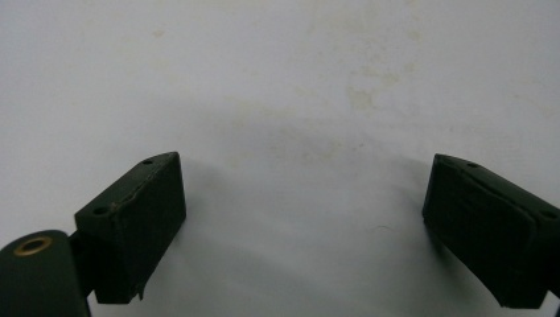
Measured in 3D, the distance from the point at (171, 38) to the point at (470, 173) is 0.154 m.
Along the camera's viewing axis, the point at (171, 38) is 0.157 m out.
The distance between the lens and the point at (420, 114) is 0.141 m.
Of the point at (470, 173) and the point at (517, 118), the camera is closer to the point at (470, 173).
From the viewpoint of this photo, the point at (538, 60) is 0.152 m away.
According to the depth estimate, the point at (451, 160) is 0.089 m from the camera.
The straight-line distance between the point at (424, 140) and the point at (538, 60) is 0.082 m.
